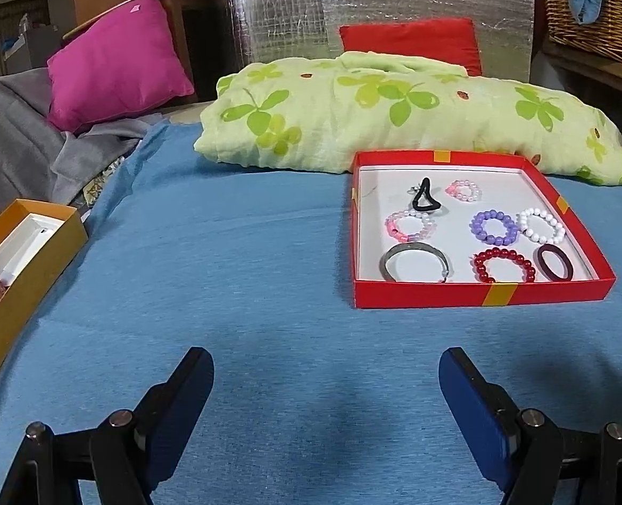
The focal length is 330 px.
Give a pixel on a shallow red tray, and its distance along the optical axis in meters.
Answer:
(484, 295), 0.243 meters

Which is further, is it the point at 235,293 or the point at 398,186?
the point at 398,186

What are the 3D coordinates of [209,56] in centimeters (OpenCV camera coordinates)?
(-33.9, -64.6, 89.9)

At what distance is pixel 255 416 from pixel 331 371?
0.213ft

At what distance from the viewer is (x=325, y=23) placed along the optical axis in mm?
846

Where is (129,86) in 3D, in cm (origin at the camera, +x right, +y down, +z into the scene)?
(-43.5, -39.7, 61.6)

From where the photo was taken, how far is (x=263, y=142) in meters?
0.451

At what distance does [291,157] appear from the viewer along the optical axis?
0.467 meters

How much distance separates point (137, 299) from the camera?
310mm

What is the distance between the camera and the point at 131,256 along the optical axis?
0.374 m

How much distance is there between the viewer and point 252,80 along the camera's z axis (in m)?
0.511

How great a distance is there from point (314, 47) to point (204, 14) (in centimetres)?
38.2

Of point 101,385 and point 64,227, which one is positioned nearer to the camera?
point 101,385

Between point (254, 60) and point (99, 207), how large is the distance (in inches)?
30.12

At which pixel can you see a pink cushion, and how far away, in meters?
(116, 64), 0.587 meters

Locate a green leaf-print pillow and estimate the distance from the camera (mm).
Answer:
(404, 117), 418 mm

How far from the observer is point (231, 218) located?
1.336ft

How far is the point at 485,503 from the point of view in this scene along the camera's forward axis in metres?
0.137

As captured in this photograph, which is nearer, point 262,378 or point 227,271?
point 262,378

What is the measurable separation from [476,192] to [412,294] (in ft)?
0.687
